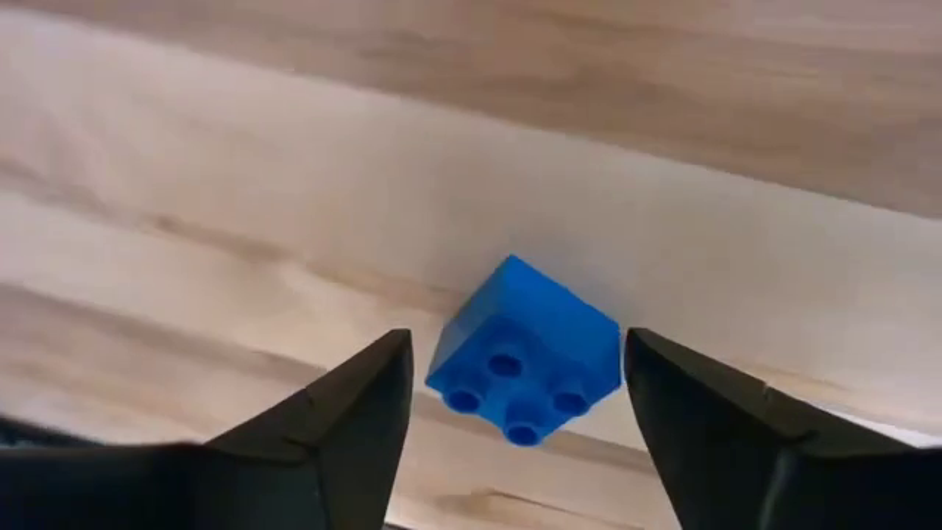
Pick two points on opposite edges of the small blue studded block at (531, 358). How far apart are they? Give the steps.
Real span: about 3.5 cm
Endpoints: (489, 420), (575, 294)
Span in the image = sqrt((575 - 489)^2 + (420 - 294)^2) = 153 px
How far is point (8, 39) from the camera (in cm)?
10.1
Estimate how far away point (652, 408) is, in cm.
9.2
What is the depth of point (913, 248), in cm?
9.2
